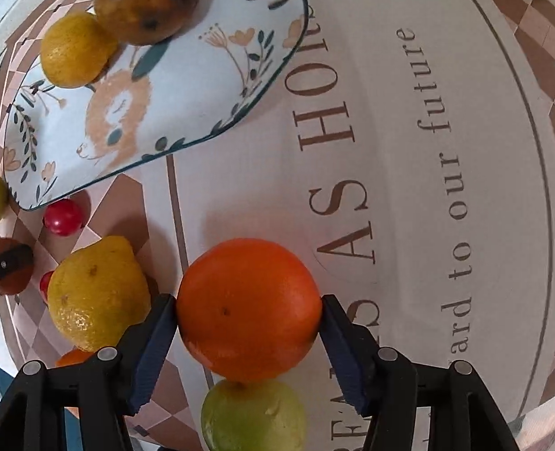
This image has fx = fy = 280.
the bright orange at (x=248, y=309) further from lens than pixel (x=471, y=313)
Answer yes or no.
no
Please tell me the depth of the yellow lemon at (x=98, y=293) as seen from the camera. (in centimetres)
~10.6 centimetres
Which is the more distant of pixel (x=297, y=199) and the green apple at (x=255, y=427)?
pixel (x=297, y=199)
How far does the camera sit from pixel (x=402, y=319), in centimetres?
~12.7 centimetres
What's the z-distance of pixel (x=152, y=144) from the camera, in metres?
~0.129 metres
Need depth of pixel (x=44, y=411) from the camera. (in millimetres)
~38 millimetres
